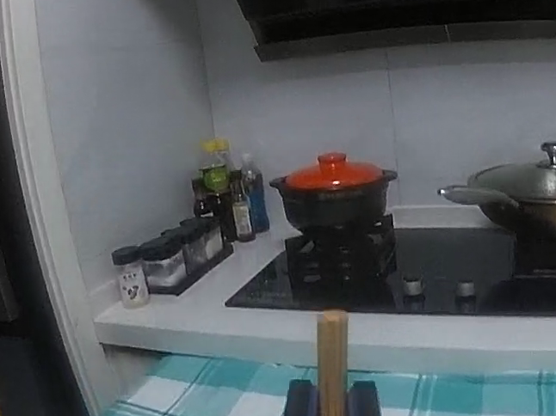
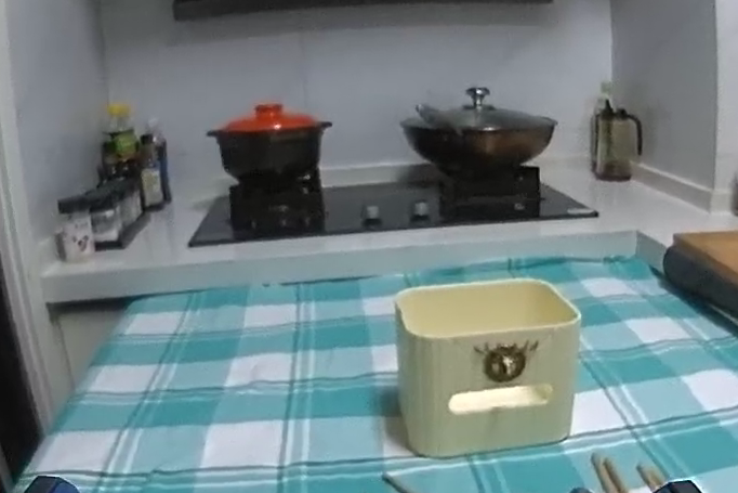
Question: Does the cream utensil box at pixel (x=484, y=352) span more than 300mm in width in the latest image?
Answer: no

